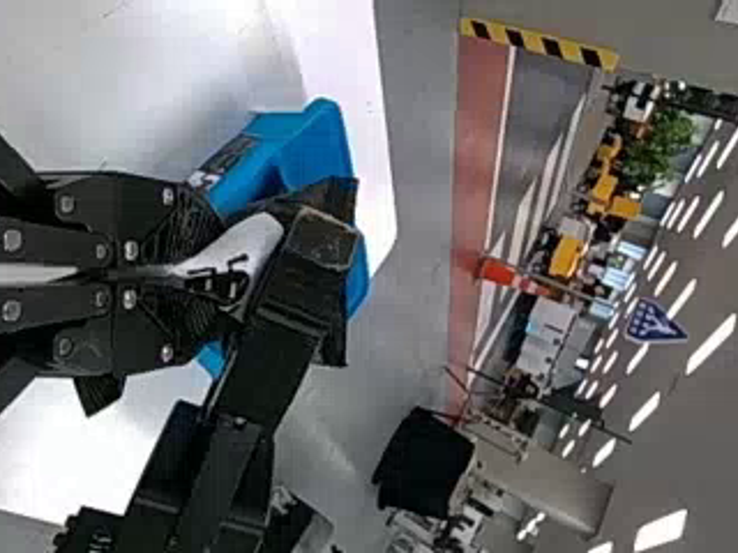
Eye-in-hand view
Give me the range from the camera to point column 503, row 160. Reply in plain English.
4.32 metres or so.
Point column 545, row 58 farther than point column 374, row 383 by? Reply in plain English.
Just about 0.57 metres.
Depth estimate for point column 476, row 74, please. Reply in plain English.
The depth is 3.03 metres.
